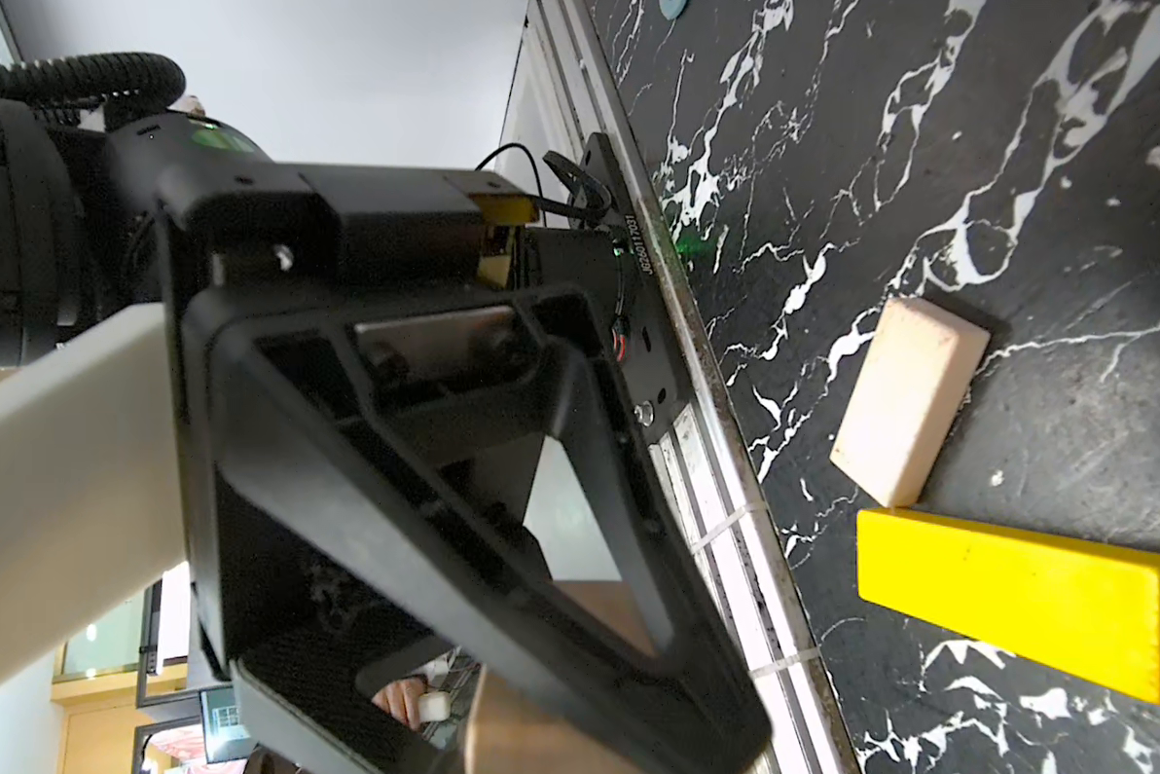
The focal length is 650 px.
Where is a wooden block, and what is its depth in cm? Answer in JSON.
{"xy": [1078, 606], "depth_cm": 16.3}
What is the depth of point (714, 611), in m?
0.097
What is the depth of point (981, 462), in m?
0.201
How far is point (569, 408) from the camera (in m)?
0.120
